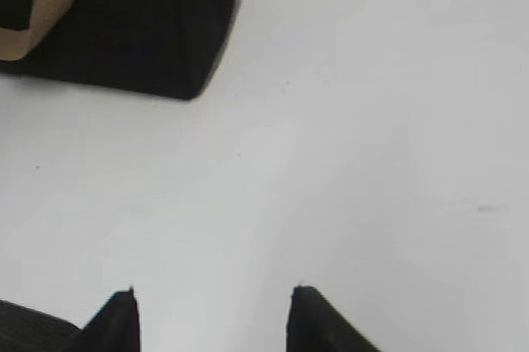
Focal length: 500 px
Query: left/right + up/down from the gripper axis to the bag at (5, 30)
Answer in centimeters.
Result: left by 13.8 cm and up by 5.3 cm
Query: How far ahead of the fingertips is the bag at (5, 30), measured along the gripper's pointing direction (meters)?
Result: 0.275 m
